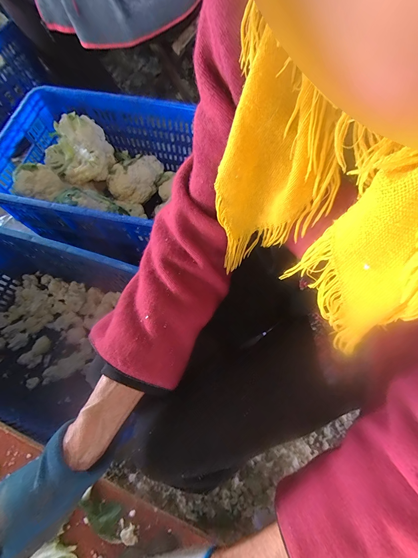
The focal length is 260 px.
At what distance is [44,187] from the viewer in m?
0.63

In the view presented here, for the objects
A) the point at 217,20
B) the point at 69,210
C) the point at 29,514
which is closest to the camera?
the point at 217,20

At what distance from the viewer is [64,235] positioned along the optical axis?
2.184ft

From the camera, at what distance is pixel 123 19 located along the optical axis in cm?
63.1

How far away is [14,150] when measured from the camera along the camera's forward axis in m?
0.63

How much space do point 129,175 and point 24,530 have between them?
2.373ft

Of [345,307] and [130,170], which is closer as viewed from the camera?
[345,307]

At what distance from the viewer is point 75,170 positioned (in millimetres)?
710

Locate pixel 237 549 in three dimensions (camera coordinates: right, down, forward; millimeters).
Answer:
(23, 224, 214)

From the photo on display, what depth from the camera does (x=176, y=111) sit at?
0.65 m

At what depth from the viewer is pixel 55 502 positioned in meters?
0.21

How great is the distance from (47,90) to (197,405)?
2.571ft

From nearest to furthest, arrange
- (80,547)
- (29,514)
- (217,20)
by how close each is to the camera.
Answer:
(217,20) < (29,514) < (80,547)

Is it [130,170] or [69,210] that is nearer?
[69,210]

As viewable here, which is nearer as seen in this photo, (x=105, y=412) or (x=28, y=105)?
(x=105, y=412)

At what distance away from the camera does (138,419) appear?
0.950 ft

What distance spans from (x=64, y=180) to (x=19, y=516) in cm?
75.1

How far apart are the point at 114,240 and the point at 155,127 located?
32.9 centimetres

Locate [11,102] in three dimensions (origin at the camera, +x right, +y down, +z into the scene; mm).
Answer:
(-642, -571, 841)

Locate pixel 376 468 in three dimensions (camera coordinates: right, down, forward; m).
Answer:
(0.139, 0.157, 0.215)

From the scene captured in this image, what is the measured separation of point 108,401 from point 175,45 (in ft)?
2.91

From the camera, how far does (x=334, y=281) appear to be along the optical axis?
0.17 m

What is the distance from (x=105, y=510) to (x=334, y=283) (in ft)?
1.10
